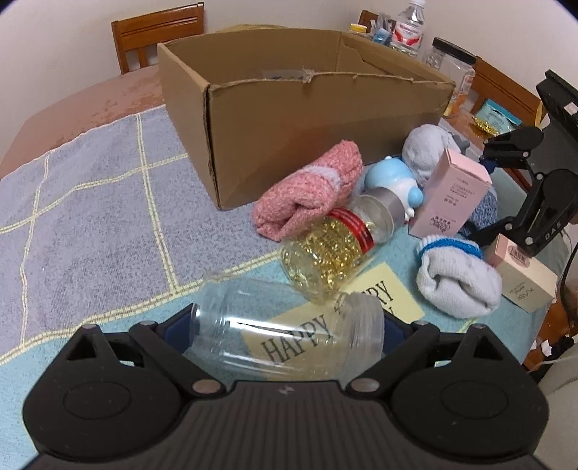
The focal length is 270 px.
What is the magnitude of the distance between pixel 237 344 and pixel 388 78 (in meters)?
0.213

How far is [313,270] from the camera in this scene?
0.155m

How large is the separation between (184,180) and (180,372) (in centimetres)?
20.5

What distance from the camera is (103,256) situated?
176mm

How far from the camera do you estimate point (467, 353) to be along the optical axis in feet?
0.220

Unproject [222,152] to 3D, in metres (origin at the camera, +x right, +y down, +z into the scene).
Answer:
(-0.041, -0.060, 0.166)

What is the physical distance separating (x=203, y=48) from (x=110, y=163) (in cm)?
18.1

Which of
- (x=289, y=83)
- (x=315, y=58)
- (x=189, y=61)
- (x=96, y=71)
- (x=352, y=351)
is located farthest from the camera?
(x=96, y=71)

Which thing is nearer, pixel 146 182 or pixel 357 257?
pixel 357 257

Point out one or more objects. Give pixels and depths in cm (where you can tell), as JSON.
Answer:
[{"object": "cardboard box", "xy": [307, 119], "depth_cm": 17.5}, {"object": "checked cloth", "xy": [90, 203], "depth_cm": 20.7}, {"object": "pink sock roll", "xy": [307, 195], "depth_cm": 15.4}, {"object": "small pink-topped box", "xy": [524, 275]}, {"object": "clear empty plastic jar", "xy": [285, 336]}]

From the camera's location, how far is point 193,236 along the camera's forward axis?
0.197 m

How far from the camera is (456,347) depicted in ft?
0.266

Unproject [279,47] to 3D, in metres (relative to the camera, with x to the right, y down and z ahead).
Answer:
(-0.009, -0.279, 0.310)

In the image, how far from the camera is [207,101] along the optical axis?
0.442 ft

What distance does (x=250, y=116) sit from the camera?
0.154 m

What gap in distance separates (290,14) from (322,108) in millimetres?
1289

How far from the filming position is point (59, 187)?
21.8 cm

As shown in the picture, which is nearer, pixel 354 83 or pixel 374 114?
pixel 354 83
